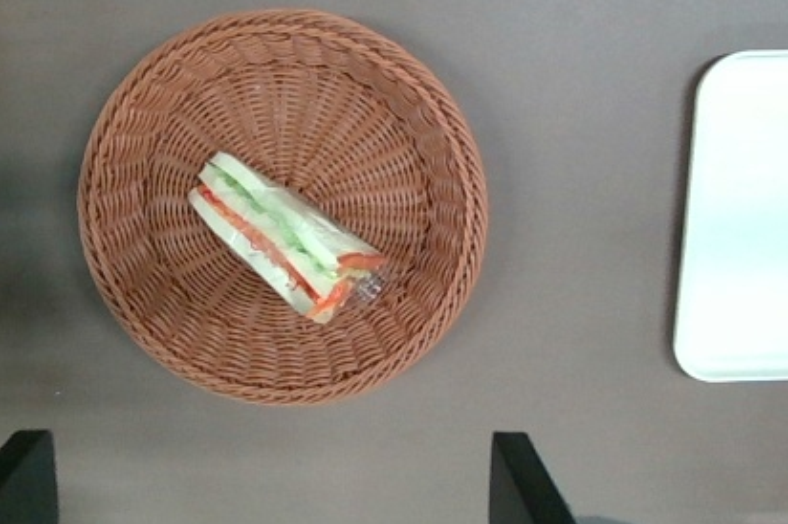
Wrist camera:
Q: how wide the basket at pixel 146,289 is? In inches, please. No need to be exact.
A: Around 11 inches.
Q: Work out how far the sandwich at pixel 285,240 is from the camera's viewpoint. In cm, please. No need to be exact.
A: Around 49 centimetres.
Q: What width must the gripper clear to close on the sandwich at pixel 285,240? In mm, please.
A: Around 60 millimetres.
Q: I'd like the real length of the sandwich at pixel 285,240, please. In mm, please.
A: Around 158 millimetres.
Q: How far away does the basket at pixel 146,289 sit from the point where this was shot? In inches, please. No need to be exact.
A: Around 22 inches.
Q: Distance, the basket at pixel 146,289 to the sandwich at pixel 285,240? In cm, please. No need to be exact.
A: Around 15 centimetres.
